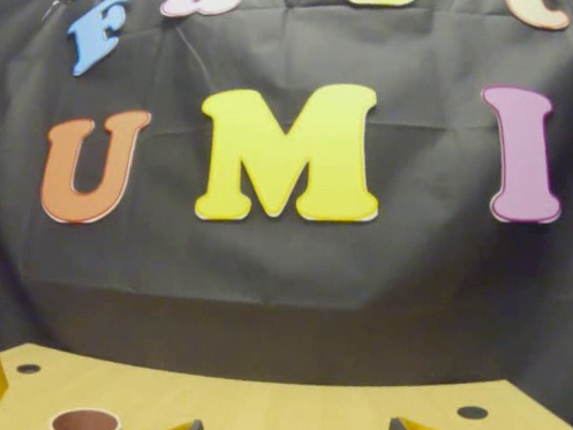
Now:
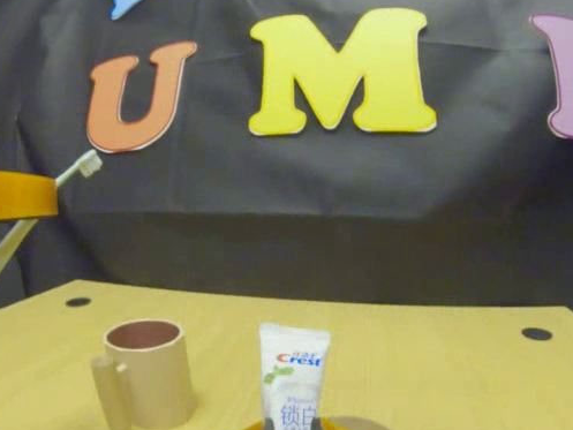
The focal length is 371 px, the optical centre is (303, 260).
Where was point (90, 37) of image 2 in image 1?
[52, 92]
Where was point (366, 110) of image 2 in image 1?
[309, 197]
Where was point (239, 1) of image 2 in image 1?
[195, 70]
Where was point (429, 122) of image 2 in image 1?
[370, 211]
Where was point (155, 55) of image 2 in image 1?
[110, 122]
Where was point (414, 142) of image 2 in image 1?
[355, 231]
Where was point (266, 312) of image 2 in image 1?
[209, 393]
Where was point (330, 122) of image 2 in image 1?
[273, 210]
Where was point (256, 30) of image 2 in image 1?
[208, 105]
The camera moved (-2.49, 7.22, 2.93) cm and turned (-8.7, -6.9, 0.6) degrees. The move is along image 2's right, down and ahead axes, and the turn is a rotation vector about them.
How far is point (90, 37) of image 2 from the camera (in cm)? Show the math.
In image 1: (52, 92)
Lens distortion: too large to triangulate
Depth by eye ≈ 70.8 cm
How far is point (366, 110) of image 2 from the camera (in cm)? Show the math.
In image 1: (309, 197)
Lens distortion: too large to triangulate
Depth by eye ≈ 59.8 cm
